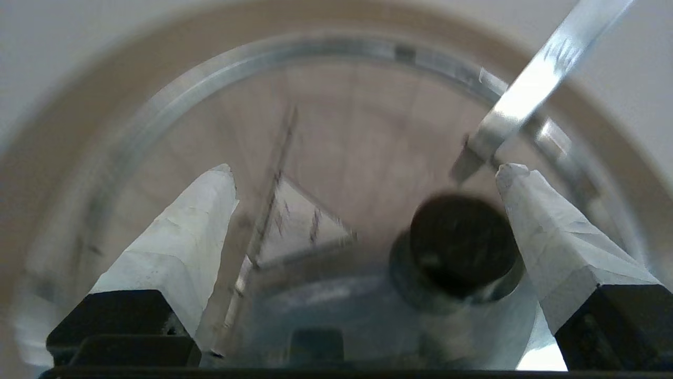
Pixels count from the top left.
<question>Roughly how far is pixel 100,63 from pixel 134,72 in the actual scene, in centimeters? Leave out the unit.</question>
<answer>1.8</answer>
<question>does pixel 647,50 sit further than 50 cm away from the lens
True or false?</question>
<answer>false</answer>
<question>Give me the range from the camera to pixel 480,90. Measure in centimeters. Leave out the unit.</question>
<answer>19.4</answer>
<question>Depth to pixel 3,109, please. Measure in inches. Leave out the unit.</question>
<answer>6.0</answer>
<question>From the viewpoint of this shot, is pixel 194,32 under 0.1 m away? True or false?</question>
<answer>false</answer>
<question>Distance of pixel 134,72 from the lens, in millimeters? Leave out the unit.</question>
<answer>171</answer>
